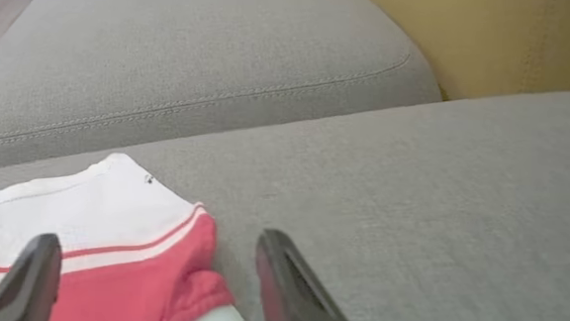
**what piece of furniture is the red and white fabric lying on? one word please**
sofa

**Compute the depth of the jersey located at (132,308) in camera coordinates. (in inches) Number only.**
7.0

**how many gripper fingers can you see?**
two fingers

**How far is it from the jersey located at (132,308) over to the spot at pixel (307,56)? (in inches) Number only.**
14.9

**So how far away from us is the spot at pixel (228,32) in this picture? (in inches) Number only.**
21.8

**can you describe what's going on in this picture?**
a red and white piece of fabric, probably clothing, is lying on a grey sofa. there's a grey cushioned part behind it and something yellow in the top right corner. the tips of a gripper show at the bottom edge.

